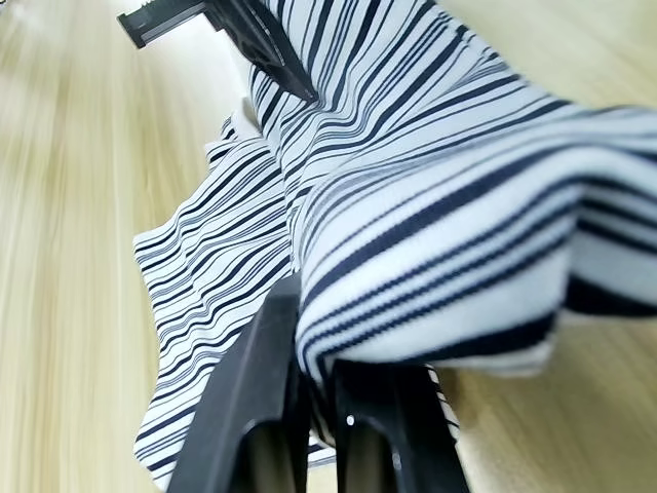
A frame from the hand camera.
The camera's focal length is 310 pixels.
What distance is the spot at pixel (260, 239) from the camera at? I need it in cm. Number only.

18.7

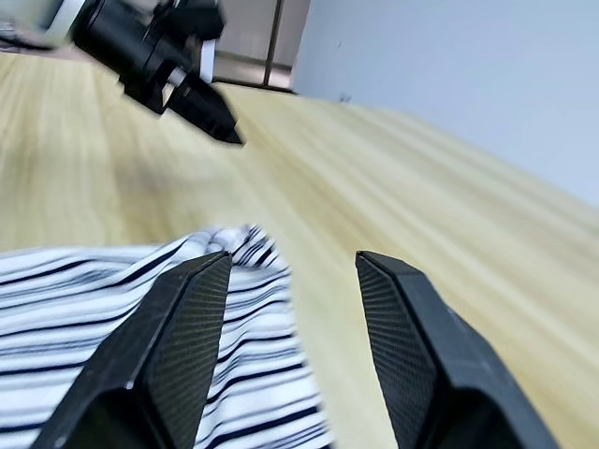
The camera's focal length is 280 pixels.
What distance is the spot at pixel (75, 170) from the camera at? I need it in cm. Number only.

27.5

